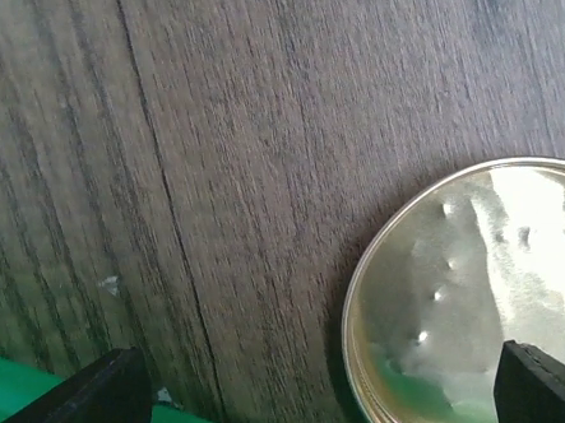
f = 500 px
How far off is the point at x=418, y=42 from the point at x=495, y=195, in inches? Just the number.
1.7
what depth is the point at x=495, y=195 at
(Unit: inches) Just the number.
4.8
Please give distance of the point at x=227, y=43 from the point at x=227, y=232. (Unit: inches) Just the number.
1.9
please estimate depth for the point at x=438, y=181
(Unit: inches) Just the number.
4.8
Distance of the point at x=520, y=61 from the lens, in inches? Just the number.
4.6
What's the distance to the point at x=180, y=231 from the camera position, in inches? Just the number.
5.3
